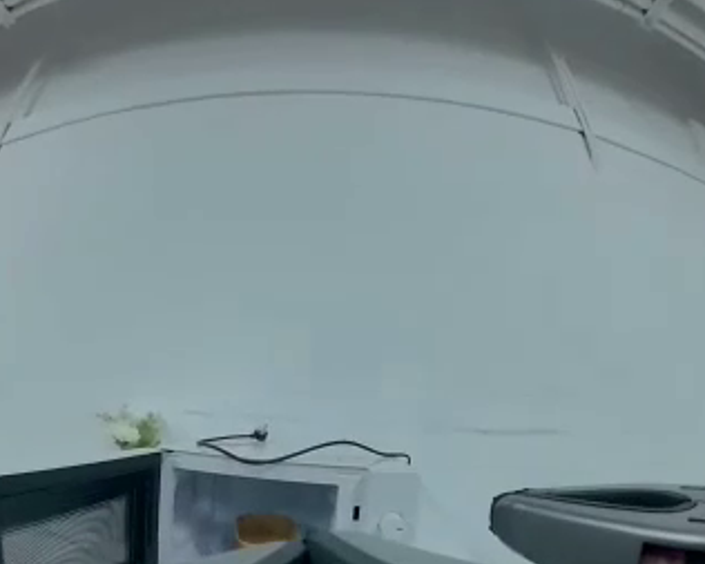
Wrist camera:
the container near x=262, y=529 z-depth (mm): 545
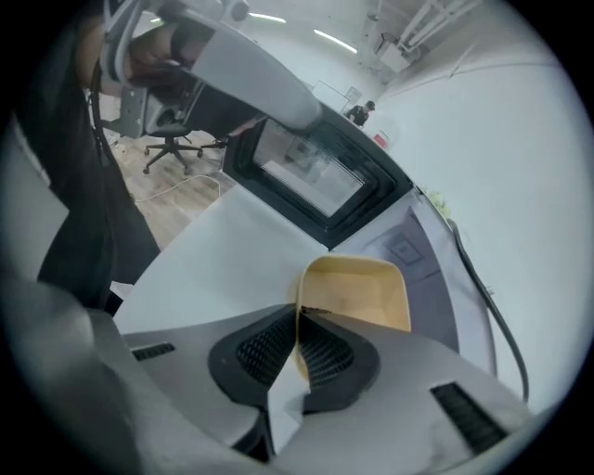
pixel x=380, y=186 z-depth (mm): 221
